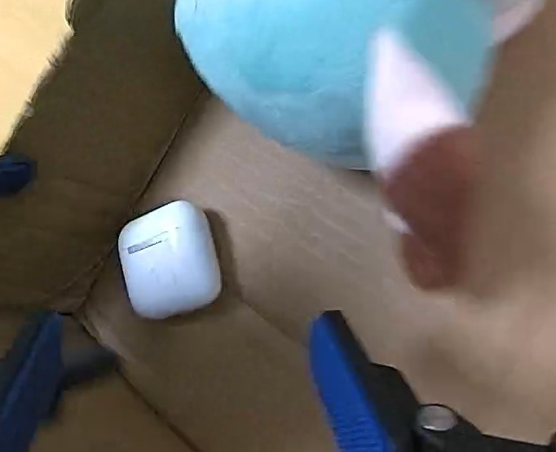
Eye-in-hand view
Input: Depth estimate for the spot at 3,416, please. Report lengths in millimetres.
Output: 76 mm, roughly.
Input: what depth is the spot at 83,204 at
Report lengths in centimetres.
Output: About 19.2 cm.
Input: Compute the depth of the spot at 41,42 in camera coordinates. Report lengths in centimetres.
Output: Its depth is about 28.7 cm.
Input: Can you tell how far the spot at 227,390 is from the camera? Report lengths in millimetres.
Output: 193 mm or so.
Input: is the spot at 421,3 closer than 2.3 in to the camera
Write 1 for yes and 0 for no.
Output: 0
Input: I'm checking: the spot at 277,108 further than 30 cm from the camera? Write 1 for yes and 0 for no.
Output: 0
